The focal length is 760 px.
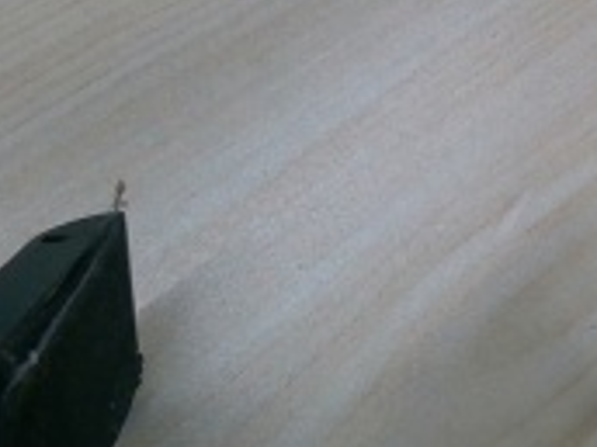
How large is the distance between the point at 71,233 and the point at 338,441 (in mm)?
48

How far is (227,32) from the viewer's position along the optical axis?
0.134m

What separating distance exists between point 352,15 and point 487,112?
0.030 metres

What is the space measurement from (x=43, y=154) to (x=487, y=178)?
73mm

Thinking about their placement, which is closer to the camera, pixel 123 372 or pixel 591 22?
pixel 123 372

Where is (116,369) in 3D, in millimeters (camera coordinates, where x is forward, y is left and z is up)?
(87, 20, -16)

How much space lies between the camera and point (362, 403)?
0.359 feet

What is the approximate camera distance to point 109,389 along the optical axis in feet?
0.279

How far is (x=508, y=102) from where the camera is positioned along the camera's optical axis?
0.130 m

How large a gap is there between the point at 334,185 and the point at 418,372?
33mm

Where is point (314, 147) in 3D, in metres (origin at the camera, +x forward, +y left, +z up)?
(0.125, -0.003, 0.013)

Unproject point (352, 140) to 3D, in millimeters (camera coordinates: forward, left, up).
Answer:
(126, -9, 14)

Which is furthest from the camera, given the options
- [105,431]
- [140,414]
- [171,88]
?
[171,88]

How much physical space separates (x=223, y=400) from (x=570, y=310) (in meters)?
0.055

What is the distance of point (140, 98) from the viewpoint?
12.8 cm

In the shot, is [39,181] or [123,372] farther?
[39,181]

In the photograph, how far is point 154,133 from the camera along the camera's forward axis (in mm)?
125

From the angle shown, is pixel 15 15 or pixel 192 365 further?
pixel 15 15

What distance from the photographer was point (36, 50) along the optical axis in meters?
0.131

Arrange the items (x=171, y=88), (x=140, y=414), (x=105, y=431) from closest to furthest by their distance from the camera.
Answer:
(x=105, y=431)
(x=140, y=414)
(x=171, y=88)

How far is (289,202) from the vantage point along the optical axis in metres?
0.121

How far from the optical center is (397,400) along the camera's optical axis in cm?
11.0
